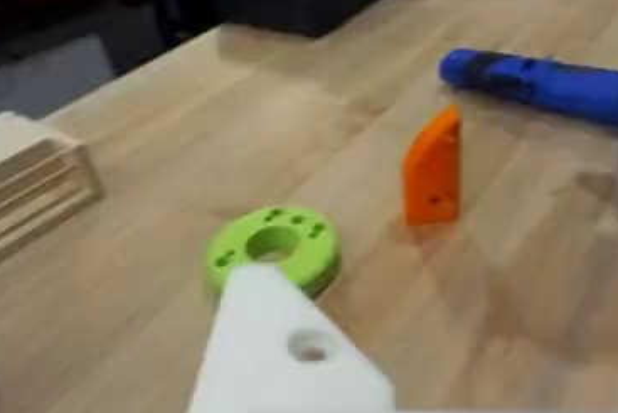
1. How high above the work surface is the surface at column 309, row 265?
2.0 centimetres
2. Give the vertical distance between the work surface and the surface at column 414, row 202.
2.2 centimetres
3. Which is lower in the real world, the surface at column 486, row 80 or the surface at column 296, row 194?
the surface at column 296, row 194
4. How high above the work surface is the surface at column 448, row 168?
4.8 centimetres
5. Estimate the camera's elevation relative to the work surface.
29.4 centimetres
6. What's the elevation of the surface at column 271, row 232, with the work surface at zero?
1.7 centimetres
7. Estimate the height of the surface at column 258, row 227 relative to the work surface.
2.1 centimetres
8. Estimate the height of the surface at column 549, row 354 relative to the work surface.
0.0 centimetres
